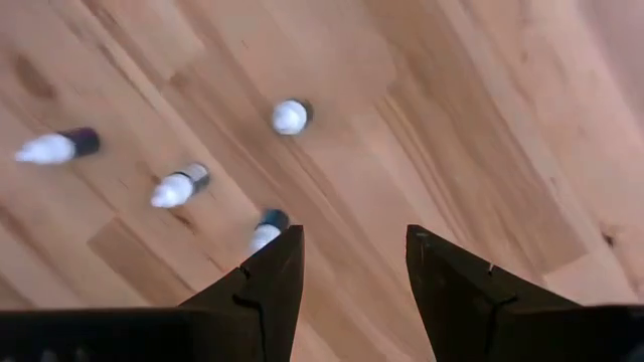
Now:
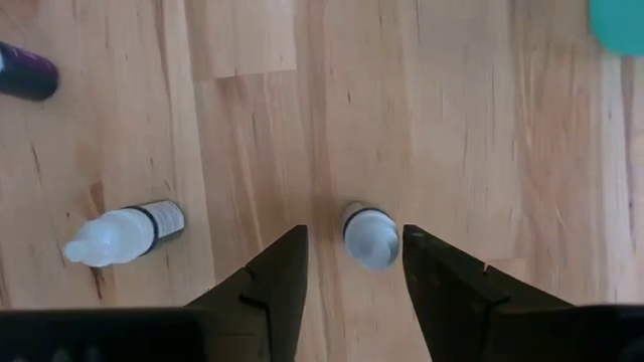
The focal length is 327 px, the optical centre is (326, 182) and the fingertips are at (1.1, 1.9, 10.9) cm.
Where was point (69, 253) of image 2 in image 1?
[154, 203]
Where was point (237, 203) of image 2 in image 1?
[226, 142]
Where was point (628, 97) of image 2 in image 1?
out of view
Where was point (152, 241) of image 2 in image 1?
[193, 185]
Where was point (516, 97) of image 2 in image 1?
out of view
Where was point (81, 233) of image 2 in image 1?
[155, 193]
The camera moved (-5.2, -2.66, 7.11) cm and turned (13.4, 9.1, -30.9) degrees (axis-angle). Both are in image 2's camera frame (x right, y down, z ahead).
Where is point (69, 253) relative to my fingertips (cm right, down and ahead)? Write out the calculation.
In image 1: (154, 203)
Lens distortion: small
Without the rotation = (154, 203) rotated by (-13.4, -9.1, 30.9) degrees = (76, 166)
Disparity in y = 166 - 253 = -87 px
Pixels from centre = 166 - 182 = -16 px
Depth = (focal length * move down - pixels from centre * move ahead) / disparity = (327 * (-2.66) - (-16) * 7.11) / (-87) = (-869.82 - (-113.76)) / (-87) = -756.06 / (-87) = 8.7 cm
Right of the camera = (x - centre x) * depth / focal length = (69 - 326) * 8.7 / 327 = -6.8 cm
Down from the camera = (y - centre y) * depth / focal length = (253 - 182) * 8.7 / 327 = 1.9 cm
From the fingertips = (right, down, depth) - fingertips = (-6.8, 1.9, 8.7) - (1.1, 1.9, 10.9) = (-7.9, 0.0, -2.2) cm
Is that point where the fingertips would close? no
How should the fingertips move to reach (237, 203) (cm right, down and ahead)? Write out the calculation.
In image 1: (226, 142)
Lens distortion: small
Without the rotation = (226, 142) rotated by (-13.4, -9.1, 30.9) degrees = (187, 154)
Disparity in x = 187 - 237 = -50 px
Pixels from centre = 187 - 326 = -139 px
Depth = (focal length * move right - pixels from centre * move ahead) / disparity = (327 * (-5.2) - (-139) * 7.11) / (-50) = (-1700.4 - (-988.29)) / (-50) = -712.11 / (-50) = 14.2 cm
Right of the camera = (x - centre x) * depth / focal length = (237 - 326) * 14.2 / 327 = -3.9 cm
Down from the camera = (y - centre y) * depth / focal length = (203 - 182) * 14.2 / 327 = 0.9 cm
From the fingertips = (right, down, depth) - fingertips = (-3.9, 0.9, 14.2) - (1.1, 1.9, 10.9) = (-5.0, -1.0, 3.3) cm
Is that point where the fingertips would close? no
